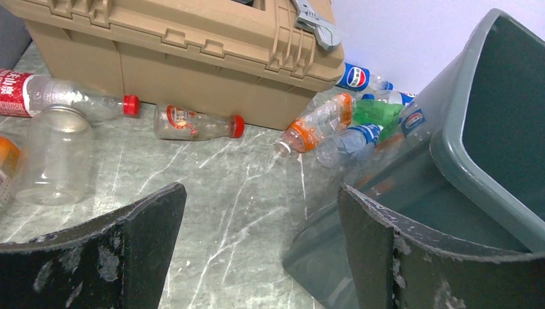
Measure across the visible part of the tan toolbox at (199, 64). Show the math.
True size ≈ 43.5 cm
Edges: (46, 64), (342, 64)
Apparent size = 342 − 46 = 296 px
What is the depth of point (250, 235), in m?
0.441
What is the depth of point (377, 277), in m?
0.092
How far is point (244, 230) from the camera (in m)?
0.442
